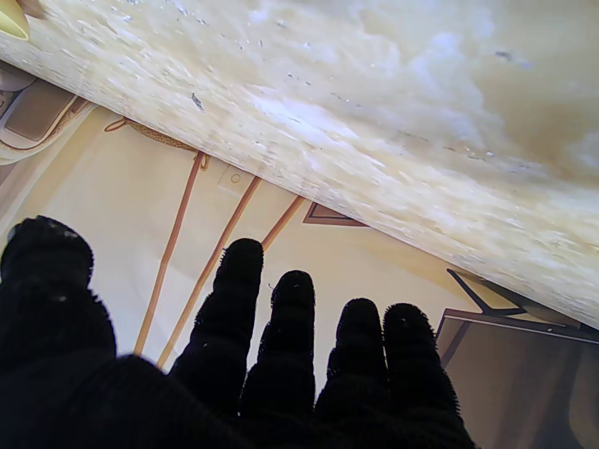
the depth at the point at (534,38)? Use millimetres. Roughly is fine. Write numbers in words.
eighty-seven millimetres
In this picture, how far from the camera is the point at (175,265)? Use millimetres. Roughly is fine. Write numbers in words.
four hundred eighty-nine millimetres
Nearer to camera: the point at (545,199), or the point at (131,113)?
the point at (545,199)
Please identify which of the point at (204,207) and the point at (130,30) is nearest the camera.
the point at (130,30)
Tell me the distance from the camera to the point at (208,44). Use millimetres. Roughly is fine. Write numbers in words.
one hundred sixty-two millimetres
